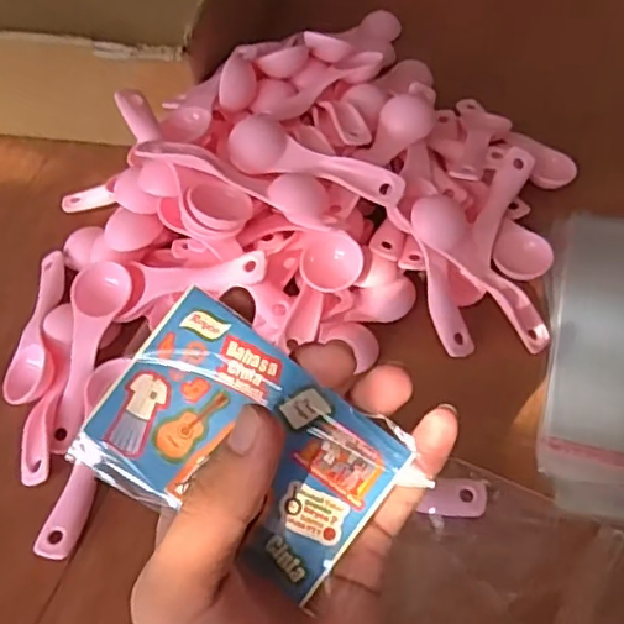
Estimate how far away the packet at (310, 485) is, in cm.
22.9
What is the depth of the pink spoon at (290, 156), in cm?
41.7
